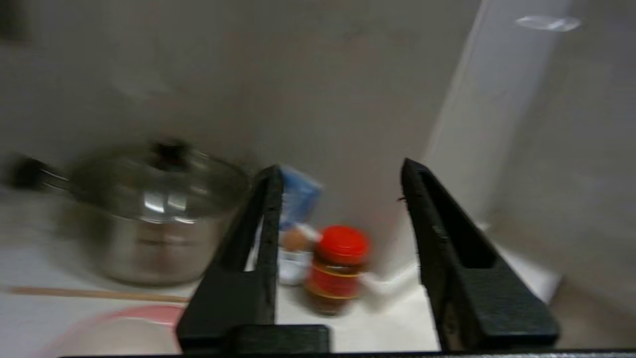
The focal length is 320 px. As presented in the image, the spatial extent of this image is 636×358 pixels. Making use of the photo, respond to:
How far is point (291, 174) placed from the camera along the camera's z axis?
55.2cm

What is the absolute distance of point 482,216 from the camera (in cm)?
73.0

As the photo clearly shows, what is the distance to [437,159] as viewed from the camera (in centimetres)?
42.2

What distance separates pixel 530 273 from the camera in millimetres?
675

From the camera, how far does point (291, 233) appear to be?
0.501 m
